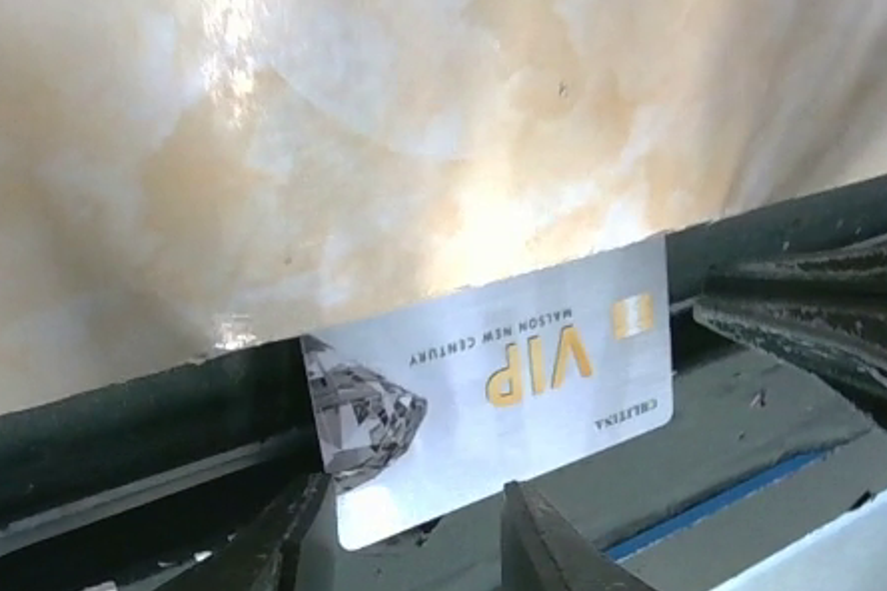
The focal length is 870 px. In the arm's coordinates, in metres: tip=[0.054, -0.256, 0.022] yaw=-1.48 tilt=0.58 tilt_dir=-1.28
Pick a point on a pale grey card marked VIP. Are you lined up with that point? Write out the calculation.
Pale grey card marked VIP: pixel (482, 386)
Spot straight below the gripper: (367, 449)
Error right in the image ≈ 0.026 m
Error up in the image ≈ 0.002 m
Image right, in the arm's axes = (cos(yaw), sin(yaw)) = (cos(-1.48), sin(-1.48)) = (0.091, -0.996)
Image up, in the arm's axes = (-sin(yaw), cos(yaw)) = (0.996, 0.091)
Move = error right × image right + error up × image up = 0.026 × (0.091, -0.996) + 0.002 × (0.996, 0.091) = (0.004, -0.026) m
Goal = tip + move = (0.054, -0.256) + (0.004, -0.026) = (0.058, -0.282) m
Length of the move = √(0.004² + (-0.026)²) = 0.026 m
Lined up (within 0.02 m)? 0.026 ≥ 0.02, so no
